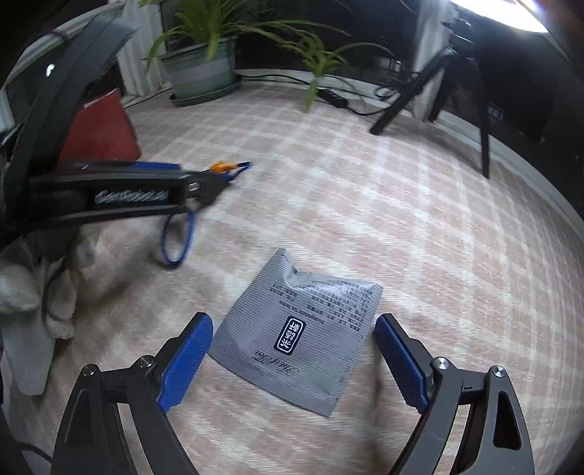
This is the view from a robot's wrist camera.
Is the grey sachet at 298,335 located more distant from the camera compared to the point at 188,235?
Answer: No
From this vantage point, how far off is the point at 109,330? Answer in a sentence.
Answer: The point at 109,330 appears at a camera distance of 11.1 centimetres.
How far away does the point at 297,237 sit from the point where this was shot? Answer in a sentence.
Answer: The distance between the lens and the point at 297,237 is 15.1 centimetres.
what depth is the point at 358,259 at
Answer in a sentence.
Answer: In camera coordinates, the point at 358,259 has a depth of 14.2 centimetres.
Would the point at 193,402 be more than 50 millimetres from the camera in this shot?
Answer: Yes
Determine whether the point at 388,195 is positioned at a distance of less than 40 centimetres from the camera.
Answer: Yes
